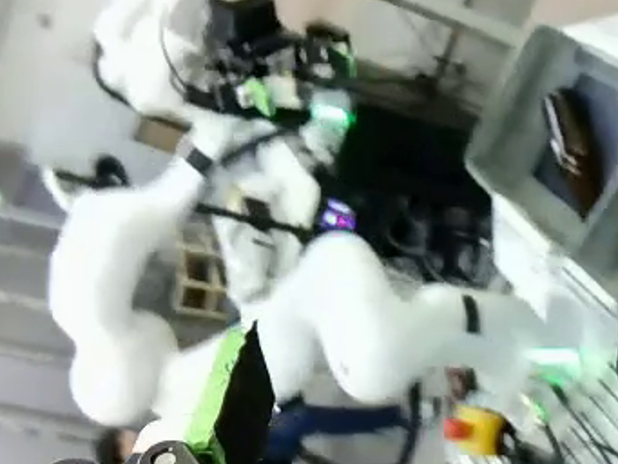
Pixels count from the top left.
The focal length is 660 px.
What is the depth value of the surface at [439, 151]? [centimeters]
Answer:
207.6
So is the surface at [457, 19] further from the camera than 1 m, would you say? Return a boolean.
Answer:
True
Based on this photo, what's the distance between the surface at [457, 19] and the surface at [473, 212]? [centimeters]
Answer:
73.0
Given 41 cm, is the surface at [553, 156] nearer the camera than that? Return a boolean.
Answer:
False
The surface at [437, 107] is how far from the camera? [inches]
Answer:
84.9
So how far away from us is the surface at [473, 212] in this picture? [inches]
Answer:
90.9
